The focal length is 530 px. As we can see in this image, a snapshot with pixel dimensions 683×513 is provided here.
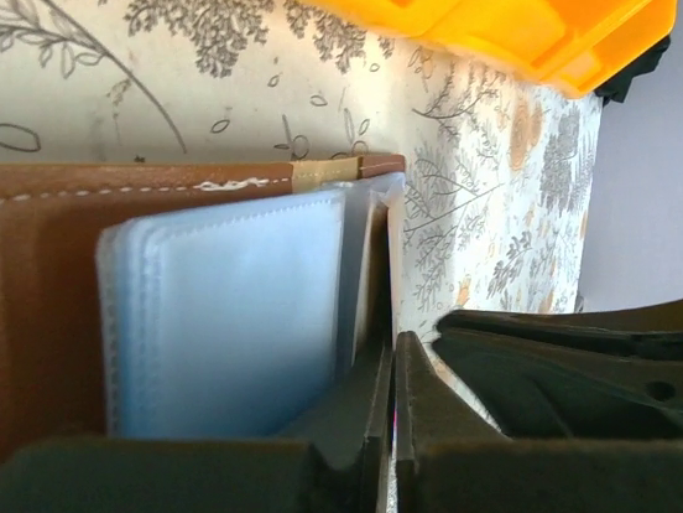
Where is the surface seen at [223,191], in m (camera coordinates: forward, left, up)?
(0.096, 0.020, 0.011)

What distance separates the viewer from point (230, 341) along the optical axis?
0.092 m

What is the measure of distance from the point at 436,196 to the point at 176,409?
0.569 feet

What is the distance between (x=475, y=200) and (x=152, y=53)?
7.97 inches

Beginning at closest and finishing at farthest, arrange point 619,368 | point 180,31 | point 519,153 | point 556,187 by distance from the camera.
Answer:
1. point 180,31
2. point 619,368
3. point 519,153
4. point 556,187

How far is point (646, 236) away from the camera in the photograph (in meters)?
0.697

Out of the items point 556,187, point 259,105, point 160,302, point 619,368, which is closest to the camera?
point 160,302

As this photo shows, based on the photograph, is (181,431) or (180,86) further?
(180,86)

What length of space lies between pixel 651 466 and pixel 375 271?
104 mm

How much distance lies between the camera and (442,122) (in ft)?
0.745

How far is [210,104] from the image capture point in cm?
12.1

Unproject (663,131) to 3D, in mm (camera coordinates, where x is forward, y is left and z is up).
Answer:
(659, -426, 165)

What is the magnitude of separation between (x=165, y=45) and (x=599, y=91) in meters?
0.549

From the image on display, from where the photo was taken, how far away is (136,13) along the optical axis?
103 millimetres

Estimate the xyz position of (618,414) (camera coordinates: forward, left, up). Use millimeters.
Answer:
(178, -99, -57)

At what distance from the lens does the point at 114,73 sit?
0.101 m

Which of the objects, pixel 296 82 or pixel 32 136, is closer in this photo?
pixel 32 136

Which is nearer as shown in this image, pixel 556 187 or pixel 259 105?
pixel 259 105

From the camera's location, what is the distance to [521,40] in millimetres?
183

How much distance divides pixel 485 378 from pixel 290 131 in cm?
11.7

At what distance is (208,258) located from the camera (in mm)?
85

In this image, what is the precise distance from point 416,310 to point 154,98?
153 millimetres

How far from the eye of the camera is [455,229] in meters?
0.261
